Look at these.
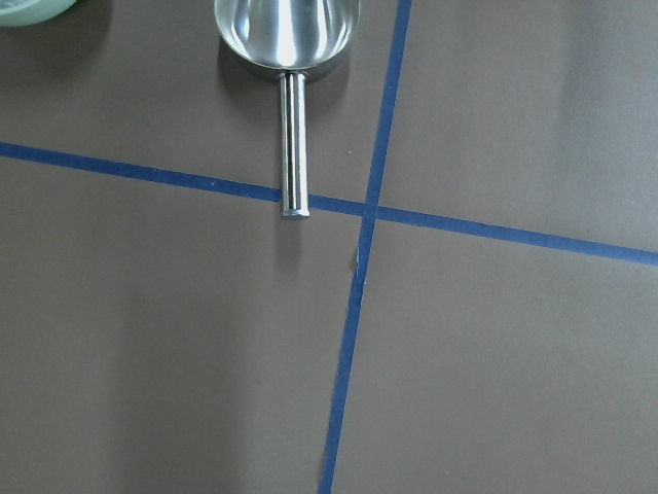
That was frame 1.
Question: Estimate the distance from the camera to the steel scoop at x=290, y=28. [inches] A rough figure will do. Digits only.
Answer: 13

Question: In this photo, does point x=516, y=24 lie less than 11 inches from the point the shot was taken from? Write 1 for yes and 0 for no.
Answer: 0

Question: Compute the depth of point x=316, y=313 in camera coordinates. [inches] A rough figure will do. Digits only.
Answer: 14

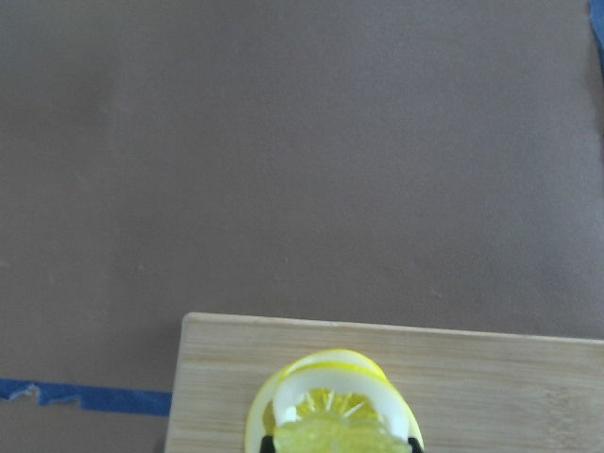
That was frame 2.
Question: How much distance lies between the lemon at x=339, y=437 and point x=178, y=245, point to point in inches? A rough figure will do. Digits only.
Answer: 5

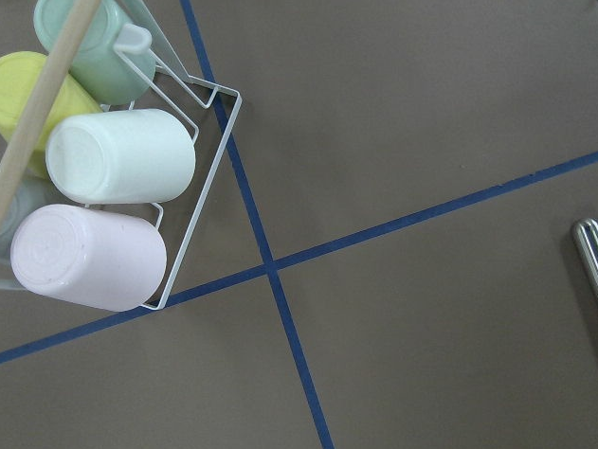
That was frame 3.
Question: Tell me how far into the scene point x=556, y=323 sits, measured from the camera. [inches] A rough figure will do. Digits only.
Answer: 16

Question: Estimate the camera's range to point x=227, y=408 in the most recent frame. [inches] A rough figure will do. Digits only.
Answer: 16

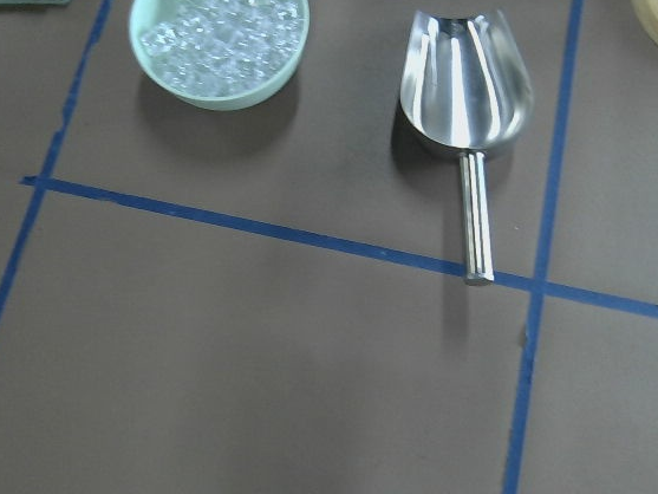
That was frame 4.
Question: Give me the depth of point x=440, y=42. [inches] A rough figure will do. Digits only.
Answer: 17

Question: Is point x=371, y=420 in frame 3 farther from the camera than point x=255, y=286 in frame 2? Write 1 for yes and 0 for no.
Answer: 1

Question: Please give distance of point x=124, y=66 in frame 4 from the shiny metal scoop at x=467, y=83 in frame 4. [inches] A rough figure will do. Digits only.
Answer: 11

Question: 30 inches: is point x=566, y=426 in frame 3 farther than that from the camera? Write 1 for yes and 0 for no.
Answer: 0

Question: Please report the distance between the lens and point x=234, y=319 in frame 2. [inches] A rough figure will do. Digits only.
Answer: 7

